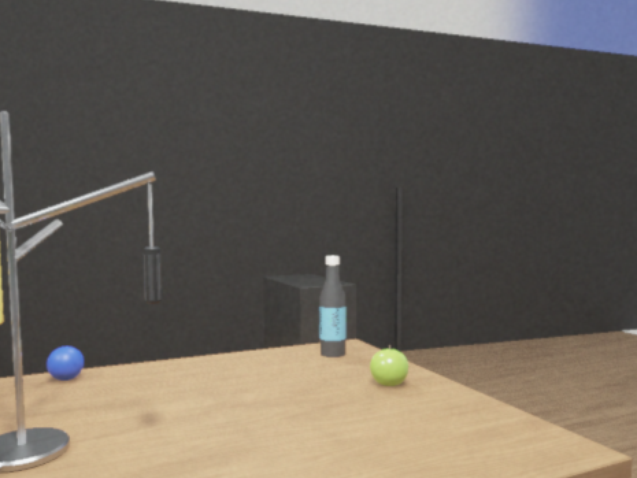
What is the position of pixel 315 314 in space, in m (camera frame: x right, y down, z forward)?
(-0.009, 0.304, 2.066)

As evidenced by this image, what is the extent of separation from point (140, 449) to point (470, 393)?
22.60 inches

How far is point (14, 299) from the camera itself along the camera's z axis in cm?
68.1

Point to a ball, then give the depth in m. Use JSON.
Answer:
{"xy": [65, 363], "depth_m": 0.990}

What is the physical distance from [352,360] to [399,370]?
22.0cm

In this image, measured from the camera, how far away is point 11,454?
2.166ft

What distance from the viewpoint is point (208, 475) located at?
2.071ft

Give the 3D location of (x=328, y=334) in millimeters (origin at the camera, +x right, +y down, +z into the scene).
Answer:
(23, 222, 1187)

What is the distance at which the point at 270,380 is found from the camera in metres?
1.019

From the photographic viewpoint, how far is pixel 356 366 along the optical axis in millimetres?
1116

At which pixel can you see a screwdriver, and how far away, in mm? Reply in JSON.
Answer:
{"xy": [152, 265], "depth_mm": 695}

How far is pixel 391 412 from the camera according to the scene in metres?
0.843

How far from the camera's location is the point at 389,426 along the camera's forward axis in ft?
2.580

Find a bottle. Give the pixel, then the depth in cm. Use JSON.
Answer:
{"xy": [332, 312], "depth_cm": 118.3}

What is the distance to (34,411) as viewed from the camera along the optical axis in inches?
33.41
